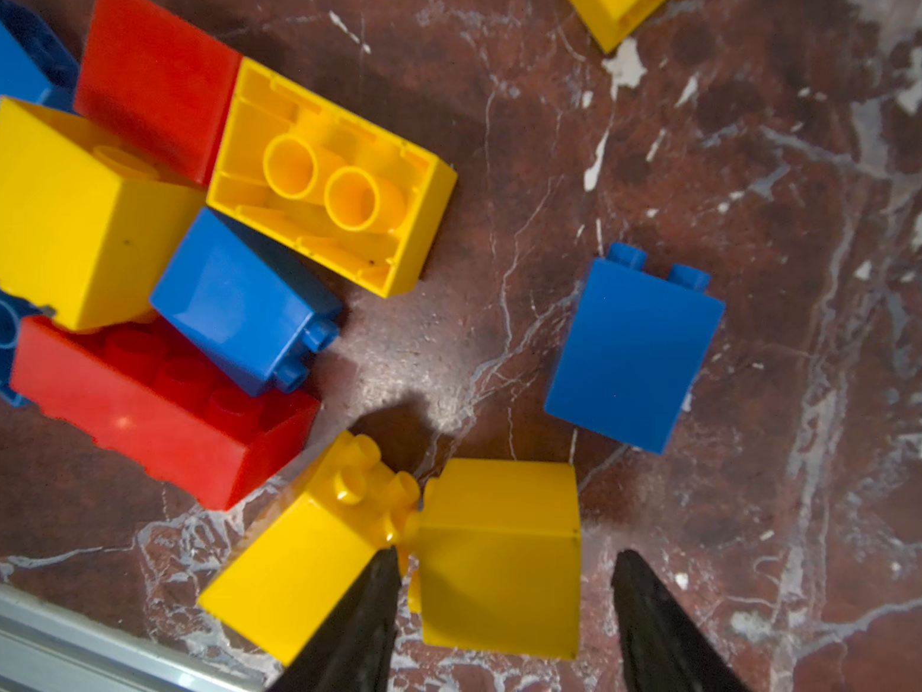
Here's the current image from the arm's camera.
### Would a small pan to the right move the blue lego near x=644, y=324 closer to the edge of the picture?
no

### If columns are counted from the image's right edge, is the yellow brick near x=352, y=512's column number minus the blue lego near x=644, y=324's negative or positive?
positive

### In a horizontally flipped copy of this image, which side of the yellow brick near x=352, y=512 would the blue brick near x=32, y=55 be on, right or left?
right

